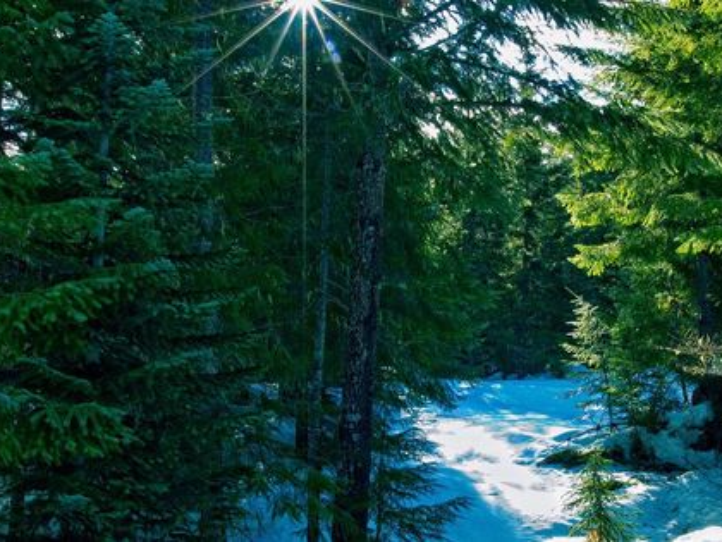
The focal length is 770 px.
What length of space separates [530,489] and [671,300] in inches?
225

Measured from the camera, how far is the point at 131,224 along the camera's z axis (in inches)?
226

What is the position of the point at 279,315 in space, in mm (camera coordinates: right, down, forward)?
(-1316, 748, 13152)

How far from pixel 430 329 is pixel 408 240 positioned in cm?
180

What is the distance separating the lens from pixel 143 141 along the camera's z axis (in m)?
6.69

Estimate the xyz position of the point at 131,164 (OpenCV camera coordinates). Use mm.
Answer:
(-1806, -856, 6494)

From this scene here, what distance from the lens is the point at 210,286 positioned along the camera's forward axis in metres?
7.68

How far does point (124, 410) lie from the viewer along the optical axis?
572 cm

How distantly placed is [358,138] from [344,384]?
3162mm

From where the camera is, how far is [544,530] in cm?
1461

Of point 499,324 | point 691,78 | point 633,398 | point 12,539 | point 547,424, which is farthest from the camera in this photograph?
point 499,324

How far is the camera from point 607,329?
74.4 ft

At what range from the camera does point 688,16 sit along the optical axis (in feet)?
32.4

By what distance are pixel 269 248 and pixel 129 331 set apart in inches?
255

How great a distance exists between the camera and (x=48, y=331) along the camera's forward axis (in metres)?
5.90

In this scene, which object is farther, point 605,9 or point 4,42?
point 605,9

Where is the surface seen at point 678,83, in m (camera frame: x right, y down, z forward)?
(5.16, -3.06, 11.87)

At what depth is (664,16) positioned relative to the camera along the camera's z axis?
923 centimetres

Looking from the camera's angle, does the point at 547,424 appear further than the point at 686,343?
Yes

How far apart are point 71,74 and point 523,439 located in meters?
21.3

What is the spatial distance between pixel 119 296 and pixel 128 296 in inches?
3.8

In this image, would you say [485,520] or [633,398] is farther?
[633,398]

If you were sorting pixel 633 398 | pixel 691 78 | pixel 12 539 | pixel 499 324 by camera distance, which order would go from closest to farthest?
pixel 12 539 < pixel 691 78 < pixel 633 398 < pixel 499 324
